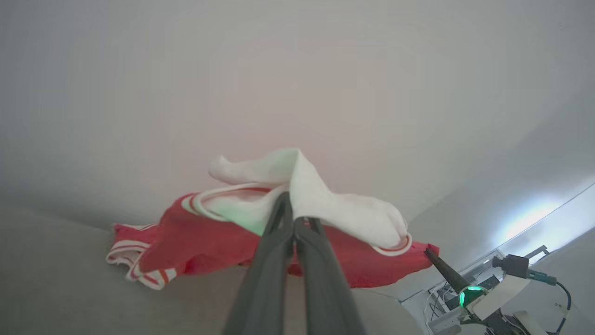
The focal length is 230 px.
### What's the camera's distance to the surface at 90,161? Round it.
31 centimeters

### How far is the surface at 319,61 from where the picture was taken? Round it.
32 centimeters

### So how far away from us is the surface at 296,139 in this picture? Round it.
38 centimeters

### What distance separates the surface at 421,217 from the camera? Round it.
63 centimeters

### Compute the depth of the surface at 398,50 in camera coordinates. Round it.
34 centimeters

### Depth estimate for the surface at 406,33, please. Round it.
32 centimeters

